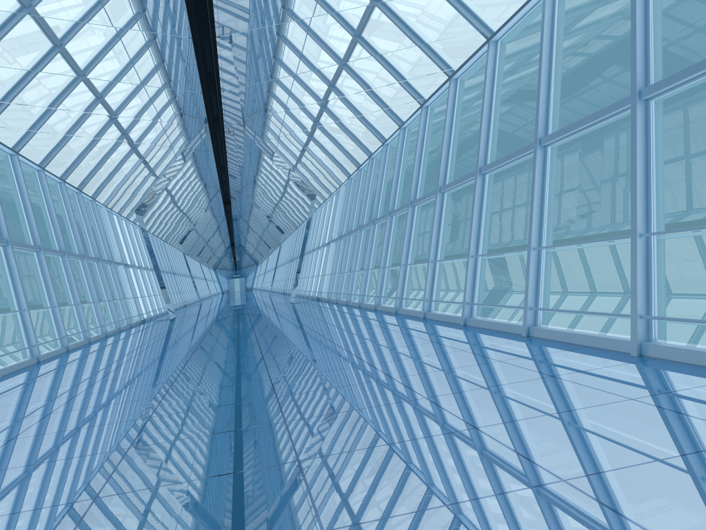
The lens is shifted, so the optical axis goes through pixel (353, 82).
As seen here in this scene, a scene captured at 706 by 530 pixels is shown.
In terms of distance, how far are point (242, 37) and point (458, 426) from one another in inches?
181

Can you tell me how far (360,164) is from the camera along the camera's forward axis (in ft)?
67.2

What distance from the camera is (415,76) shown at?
36.2 feet

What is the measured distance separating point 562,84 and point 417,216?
66.4 ft

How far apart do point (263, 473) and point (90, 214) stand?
1337 inches

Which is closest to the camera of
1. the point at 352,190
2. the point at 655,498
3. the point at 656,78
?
the point at 655,498

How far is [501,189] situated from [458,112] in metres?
5.37

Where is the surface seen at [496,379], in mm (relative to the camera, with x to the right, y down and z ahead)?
(1120, 2307, 4550)

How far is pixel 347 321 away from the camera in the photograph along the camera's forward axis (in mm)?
11526

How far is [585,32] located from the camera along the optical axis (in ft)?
152

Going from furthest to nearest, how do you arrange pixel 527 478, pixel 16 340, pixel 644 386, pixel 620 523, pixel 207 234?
pixel 207 234, pixel 16 340, pixel 644 386, pixel 527 478, pixel 620 523

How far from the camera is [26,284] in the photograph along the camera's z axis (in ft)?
80.8

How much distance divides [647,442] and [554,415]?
70 cm

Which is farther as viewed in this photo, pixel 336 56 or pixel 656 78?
pixel 656 78

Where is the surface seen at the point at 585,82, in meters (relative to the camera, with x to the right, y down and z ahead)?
(17.42, -0.03, 43.82)

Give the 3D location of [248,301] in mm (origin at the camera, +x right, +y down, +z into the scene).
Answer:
(-5908, 12374, 33016)

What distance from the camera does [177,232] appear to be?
3233cm

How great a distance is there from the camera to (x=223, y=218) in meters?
23.7

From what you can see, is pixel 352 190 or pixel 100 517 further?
pixel 352 190

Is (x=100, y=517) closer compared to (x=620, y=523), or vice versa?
(x=620, y=523)

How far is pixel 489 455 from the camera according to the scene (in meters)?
2.82

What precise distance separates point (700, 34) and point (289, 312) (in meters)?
45.7

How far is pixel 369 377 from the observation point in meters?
5.28
